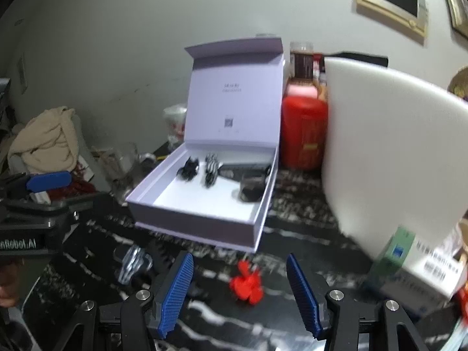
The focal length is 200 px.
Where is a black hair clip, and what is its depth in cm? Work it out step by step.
Pixel: (188, 171)
Edges: (182, 178), (198, 159)
Span in the image = sqrt((198 - 182)**2 + (178 - 159)**2) = 25 px
Actual span ~ 5.6 cm
Distance = focal length * actual span / span in the image = 200 * 5.6 / 25 = 44.8 cm
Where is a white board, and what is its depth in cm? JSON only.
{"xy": [409, 152], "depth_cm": 14.7}
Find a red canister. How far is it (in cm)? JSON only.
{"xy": [304, 115], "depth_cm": 34.7}
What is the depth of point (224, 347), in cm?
18.1
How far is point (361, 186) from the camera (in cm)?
24.3
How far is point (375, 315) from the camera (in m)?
0.061
